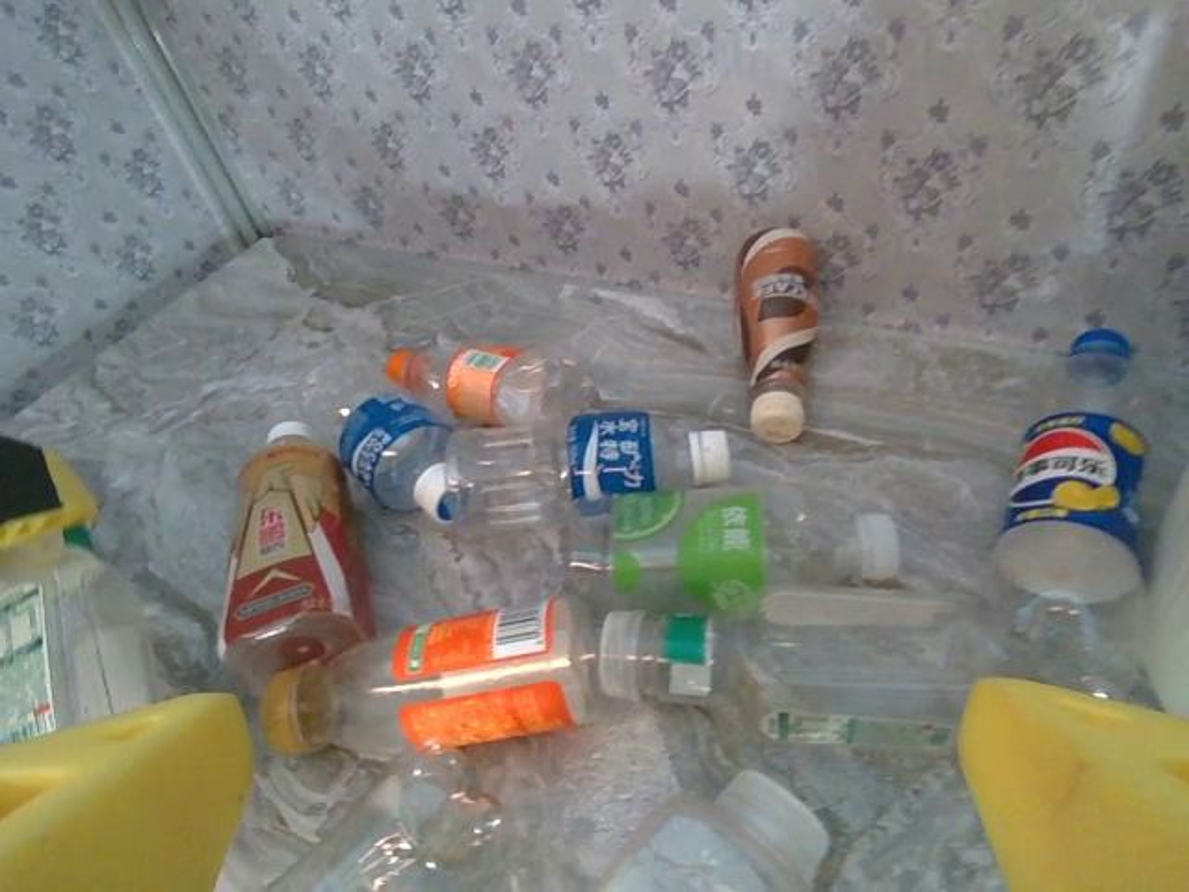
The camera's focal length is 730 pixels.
Rotate this image 180 degrees: would the blue-labelled bottle at (394, 441) then appear lower than the brown bottle at (773, 268)?
=> no
Panning a tight window horizontally from the blue-labelled bottle at (394, 441) toward the brown bottle at (773, 268): is that a pan to the left or right?
=> right
In standard image pixel coordinates, would the check x(the brown bottle at (773, 268)) < x(the blue-labelled bottle at (394, 441)) pass?
=> no
